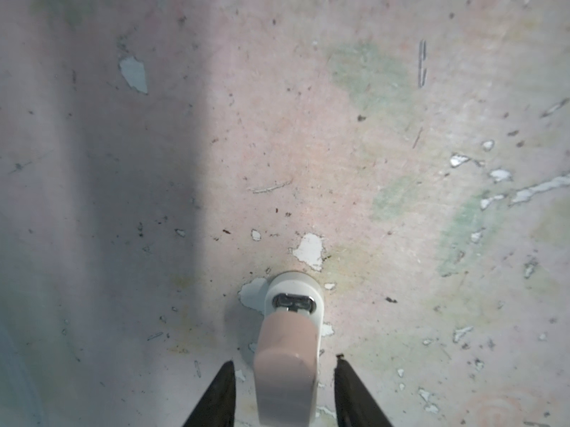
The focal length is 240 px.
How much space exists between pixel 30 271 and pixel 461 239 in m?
0.215

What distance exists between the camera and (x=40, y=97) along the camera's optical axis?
0.101 meters

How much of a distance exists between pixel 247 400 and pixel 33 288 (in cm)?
13.9

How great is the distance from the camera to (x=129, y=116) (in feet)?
0.324

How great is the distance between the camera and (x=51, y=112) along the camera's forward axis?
0.102 metres

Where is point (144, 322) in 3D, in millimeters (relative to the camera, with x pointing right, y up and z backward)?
(-79, -58, -131)

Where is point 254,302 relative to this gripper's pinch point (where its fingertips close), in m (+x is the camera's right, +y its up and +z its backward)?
(-0.014, 0.016, -0.029)

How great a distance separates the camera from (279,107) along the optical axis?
91 millimetres

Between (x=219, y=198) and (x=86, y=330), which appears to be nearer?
(x=219, y=198)

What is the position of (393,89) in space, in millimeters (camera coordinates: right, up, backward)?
(37, 39, -85)

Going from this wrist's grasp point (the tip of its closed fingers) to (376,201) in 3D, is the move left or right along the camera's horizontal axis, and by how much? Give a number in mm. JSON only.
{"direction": "right", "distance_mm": 38}

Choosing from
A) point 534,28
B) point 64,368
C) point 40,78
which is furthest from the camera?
point 64,368

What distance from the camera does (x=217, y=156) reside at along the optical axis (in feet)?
0.326

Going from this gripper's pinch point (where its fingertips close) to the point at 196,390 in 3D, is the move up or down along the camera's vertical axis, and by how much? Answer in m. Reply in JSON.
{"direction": "down", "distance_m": 0.046}

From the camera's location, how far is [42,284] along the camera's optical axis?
0.432 feet

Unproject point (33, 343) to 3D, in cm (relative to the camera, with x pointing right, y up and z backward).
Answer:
(-16.3, -7.9, -14.8)

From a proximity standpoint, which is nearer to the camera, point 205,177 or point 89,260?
point 205,177

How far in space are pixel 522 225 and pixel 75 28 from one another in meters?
0.180

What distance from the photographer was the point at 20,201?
11.7 centimetres

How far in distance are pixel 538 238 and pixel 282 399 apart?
0.371 feet

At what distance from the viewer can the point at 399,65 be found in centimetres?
8.3

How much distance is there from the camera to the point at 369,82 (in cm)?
8.6

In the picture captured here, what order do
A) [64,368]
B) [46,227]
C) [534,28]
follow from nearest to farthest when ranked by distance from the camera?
[534,28], [46,227], [64,368]

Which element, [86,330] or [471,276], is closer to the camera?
[471,276]

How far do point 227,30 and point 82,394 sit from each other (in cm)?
22.7

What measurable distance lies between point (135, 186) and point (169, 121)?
32 mm

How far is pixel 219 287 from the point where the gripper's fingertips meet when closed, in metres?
0.048
